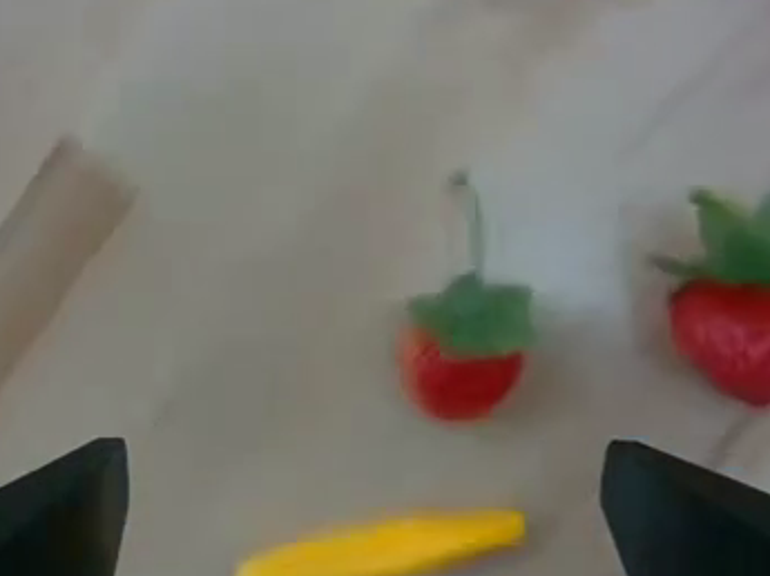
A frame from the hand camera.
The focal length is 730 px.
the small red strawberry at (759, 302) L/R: Right
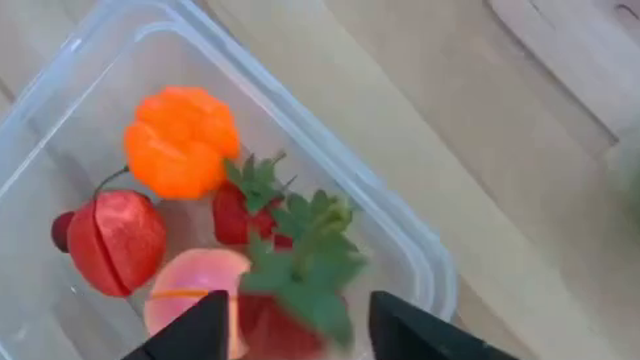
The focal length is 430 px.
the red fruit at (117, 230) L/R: Left
